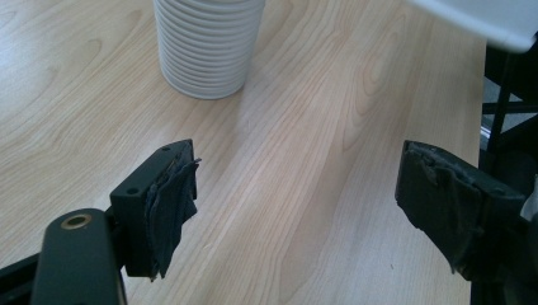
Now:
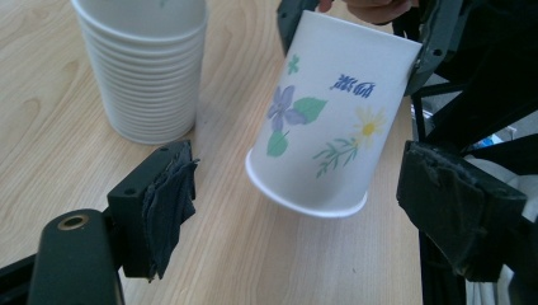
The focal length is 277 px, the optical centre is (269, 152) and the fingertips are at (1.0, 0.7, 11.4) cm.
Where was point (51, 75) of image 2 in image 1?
[116, 20]
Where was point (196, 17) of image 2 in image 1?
out of view
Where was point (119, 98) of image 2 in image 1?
[173, 50]
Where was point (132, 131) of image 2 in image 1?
[181, 83]
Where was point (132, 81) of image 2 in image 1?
[188, 34]
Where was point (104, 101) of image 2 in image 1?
[160, 50]
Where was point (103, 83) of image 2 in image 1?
[161, 32]
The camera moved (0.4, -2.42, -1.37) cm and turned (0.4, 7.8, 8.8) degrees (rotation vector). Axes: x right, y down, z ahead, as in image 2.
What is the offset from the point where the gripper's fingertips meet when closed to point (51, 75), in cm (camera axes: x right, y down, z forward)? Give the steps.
Match in image 1: (116, 20)
Lens distortion: small
Corrected for the turn = (116, 20) rotated by (-0.4, -7.8, -8.8) degrees = (42, 40)
Shift in y = 40 − 75 = -35 px
Pixels from centre = 40 − 152 = -112 px
Depth = (focal length × move down − pixels from centre × move ahead) / shift = (277 × (-2.42) − (-112) × (-1.37)) / (-35) = (-670.34 − 153.44) / (-35) = -823.78 / (-35) = 23.5 cm
Right of the camera ≈ -18.7 cm
Down from the camera ≈ -6.6 cm
Offset = (right, down, depth) − fingertips = (-18.7, -6.6, 23.5) − (1.0, 0.7, 11.4) = (-19.7, -7.3, 12.1) cm
Between the fingers? no
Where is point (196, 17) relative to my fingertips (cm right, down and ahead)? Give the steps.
Match in image 1: out of view, so can't triangulate
Depth ≈ 15.4 cm
Right of the camera = (x − centre x) × depth / focal length = (196 − 269) × 15.4 / 277 = -4.1 cm
Down from the camera = (y − centre y) × depth / focal length = (17 − 152) × 15.4 / 277 = -7.5 cm
Offset = (right, down, depth) − fingertips = (-4.1, -7.5, 15.4) − (1.0, 0.7, 11.4) = (-5.1, -8.2, 4.0) cm
Between the fingers? no
